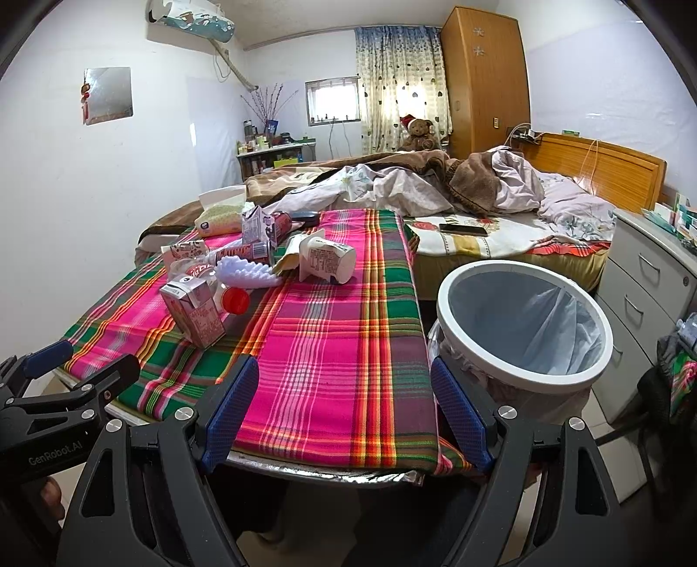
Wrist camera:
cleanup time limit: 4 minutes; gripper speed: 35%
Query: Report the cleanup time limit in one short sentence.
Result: The cleanup time limit is 4 minutes.
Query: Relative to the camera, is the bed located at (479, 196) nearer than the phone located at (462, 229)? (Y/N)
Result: N
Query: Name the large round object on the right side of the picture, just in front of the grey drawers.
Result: It is a white-rimmed trash bin with a plastic liner.
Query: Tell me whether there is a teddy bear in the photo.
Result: Yes, there is.
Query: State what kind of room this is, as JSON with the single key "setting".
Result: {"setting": "bedroom"}
